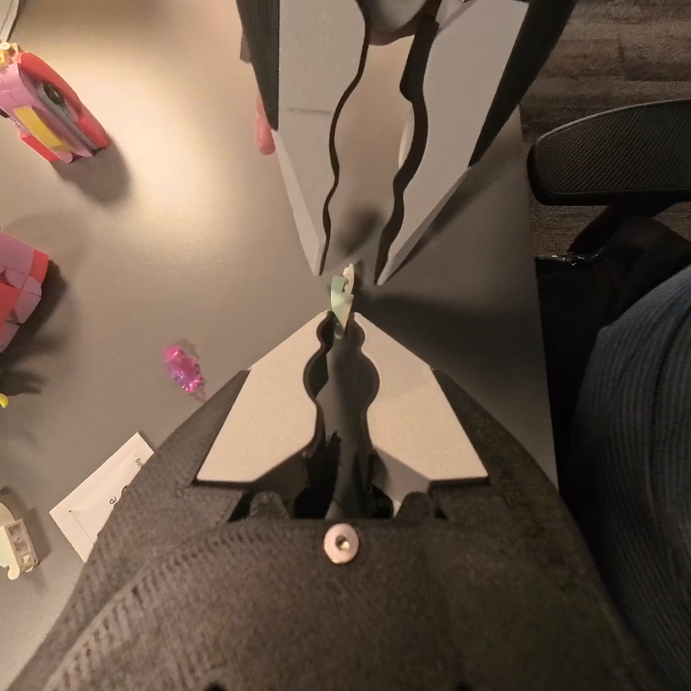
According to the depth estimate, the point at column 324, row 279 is 16 centimetres from the camera.
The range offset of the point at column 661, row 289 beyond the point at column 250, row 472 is 16 centimetres.
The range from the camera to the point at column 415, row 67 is 10 centimetres.
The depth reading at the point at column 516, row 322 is 15 centimetres.
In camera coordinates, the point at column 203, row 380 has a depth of 15 centimetres.
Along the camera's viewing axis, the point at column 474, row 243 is 16 centimetres out.
